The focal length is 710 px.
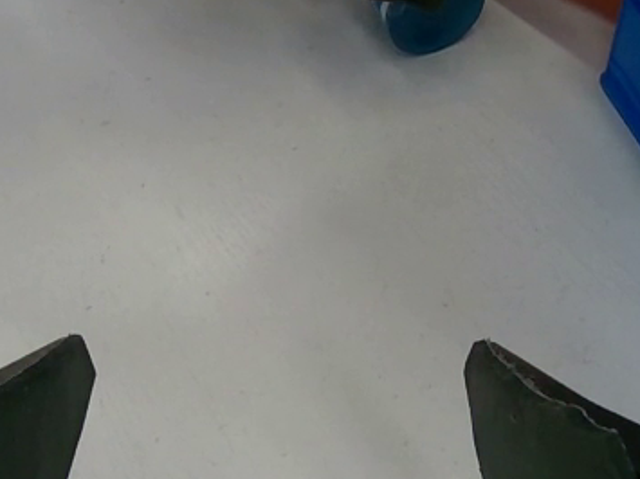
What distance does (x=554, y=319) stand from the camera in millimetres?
361

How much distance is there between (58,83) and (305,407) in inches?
12.48

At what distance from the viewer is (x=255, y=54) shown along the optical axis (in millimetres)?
501

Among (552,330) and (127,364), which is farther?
(127,364)

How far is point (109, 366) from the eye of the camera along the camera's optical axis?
386mm

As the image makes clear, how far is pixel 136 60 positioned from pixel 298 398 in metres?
0.29

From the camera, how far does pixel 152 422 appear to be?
1.194 feet

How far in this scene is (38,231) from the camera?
1.463 ft

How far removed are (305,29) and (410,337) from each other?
249mm

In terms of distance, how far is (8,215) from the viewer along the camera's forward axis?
45.7cm

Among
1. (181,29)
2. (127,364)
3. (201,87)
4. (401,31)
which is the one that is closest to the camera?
(127,364)

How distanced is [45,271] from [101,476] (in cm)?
13.9

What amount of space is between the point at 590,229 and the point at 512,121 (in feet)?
0.28

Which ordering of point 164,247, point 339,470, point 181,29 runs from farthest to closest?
point 181,29, point 164,247, point 339,470

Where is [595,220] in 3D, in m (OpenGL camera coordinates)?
(0.150, 0.010, -0.388)

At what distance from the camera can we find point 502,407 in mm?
126

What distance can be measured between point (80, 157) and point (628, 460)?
44.6cm

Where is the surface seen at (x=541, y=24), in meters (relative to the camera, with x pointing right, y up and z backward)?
(0.145, 0.141, -0.472)

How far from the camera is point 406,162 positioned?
0.43 m

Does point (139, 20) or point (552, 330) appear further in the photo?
point (139, 20)

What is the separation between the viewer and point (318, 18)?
51.1 cm

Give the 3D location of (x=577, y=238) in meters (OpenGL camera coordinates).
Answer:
(0.139, 0.000, -0.384)

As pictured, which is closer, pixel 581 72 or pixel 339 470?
pixel 339 470
